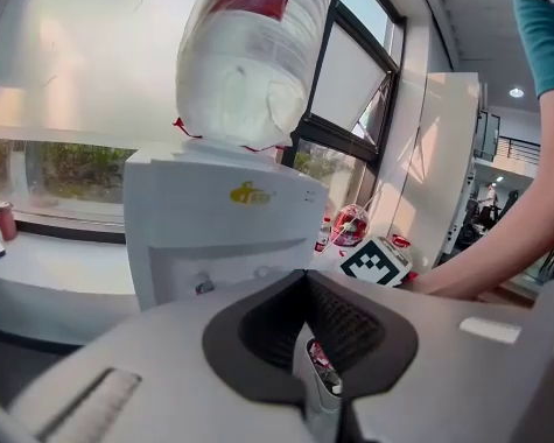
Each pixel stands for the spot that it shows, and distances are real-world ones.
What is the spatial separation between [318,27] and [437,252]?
142.5 cm

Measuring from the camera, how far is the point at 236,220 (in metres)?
0.23

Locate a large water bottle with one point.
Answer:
[250,32]

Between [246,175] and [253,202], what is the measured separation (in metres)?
0.04

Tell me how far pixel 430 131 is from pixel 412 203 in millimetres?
577

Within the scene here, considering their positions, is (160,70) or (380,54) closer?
(160,70)

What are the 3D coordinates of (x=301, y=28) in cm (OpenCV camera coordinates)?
(2.6, -29.3, 17.1)

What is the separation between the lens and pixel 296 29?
0.17 meters

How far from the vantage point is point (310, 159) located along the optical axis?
1.23 m

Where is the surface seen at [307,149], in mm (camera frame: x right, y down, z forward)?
(210, -509, 1163)

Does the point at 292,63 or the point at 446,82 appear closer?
the point at 292,63

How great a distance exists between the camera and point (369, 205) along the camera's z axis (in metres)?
1.40

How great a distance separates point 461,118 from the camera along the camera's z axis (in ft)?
2.21

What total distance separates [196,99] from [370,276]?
1.056 ft

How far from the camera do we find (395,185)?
118.1cm

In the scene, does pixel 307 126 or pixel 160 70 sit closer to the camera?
pixel 160 70

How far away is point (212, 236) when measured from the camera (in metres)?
0.22

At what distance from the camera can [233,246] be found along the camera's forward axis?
244mm
